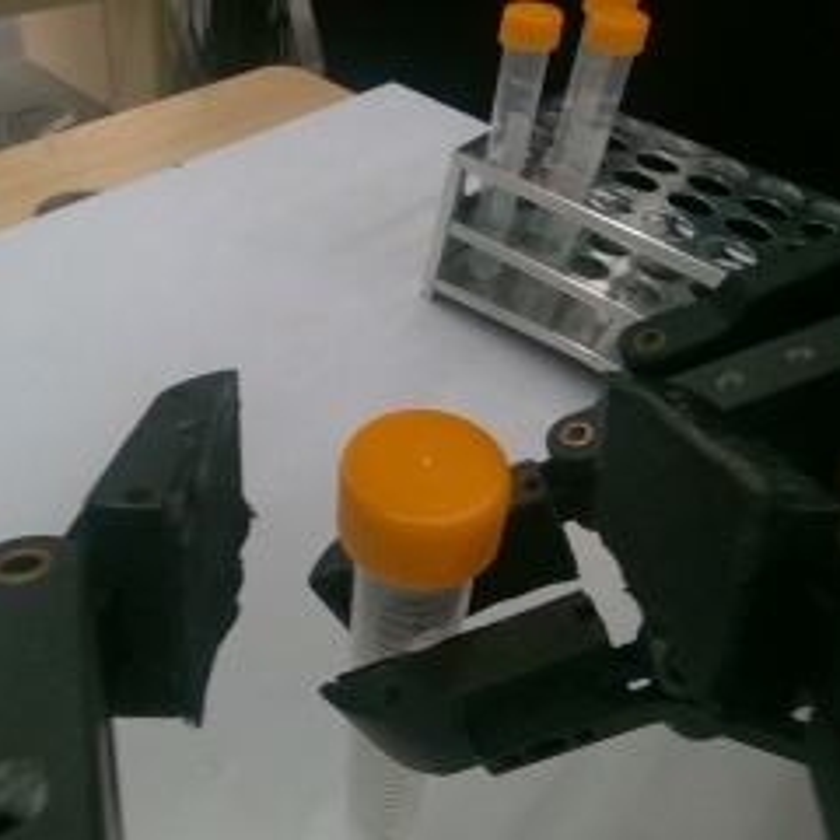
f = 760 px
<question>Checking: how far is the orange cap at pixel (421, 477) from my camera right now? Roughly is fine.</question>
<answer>Roughly 90 millimeters from the viewpoint.</answer>
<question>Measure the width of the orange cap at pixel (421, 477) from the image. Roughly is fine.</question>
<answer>The orange cap at pixel (421, 477): about 19 millimeters.</answer>
